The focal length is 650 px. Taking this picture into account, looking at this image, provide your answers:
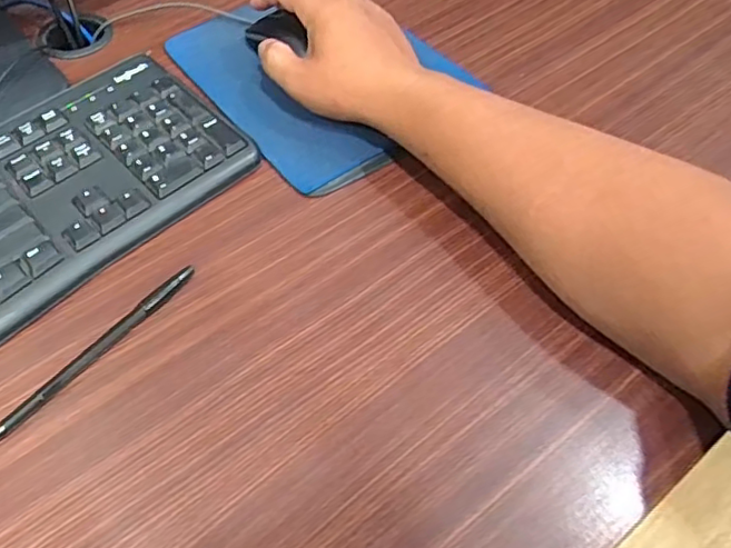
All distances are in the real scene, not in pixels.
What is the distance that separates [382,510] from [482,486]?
0.051 m

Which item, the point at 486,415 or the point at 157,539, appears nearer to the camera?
the point at 157,539

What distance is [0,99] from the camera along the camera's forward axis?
0.442m

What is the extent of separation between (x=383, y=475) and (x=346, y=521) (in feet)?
0.100

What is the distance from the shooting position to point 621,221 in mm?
363

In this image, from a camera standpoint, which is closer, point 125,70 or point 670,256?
point 670,256

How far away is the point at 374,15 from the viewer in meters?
0.452

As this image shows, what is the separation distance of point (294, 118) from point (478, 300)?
188 mm

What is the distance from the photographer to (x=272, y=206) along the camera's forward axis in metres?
0.430

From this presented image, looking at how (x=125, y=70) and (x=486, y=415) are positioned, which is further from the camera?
(x=125, y=70)

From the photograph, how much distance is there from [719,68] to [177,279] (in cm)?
42.2

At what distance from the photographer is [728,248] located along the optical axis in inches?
13.57

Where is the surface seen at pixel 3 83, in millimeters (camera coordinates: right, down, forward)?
(-279, -147, 448)

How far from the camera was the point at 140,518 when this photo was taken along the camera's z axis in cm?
31.0

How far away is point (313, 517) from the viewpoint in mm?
323

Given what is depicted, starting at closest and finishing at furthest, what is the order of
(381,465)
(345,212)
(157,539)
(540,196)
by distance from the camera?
(157,539), (381,465), (540,196), (345,212)

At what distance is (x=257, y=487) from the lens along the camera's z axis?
32.8cm

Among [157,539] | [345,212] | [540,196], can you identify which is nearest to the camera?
[157,539]

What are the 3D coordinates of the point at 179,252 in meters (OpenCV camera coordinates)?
(-0.118, -0.013, 0.395)

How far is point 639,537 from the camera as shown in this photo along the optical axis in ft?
3.672

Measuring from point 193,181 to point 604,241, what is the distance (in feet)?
0.790

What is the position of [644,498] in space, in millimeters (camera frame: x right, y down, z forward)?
(126, 105, 354)

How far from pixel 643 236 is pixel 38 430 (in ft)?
1.060
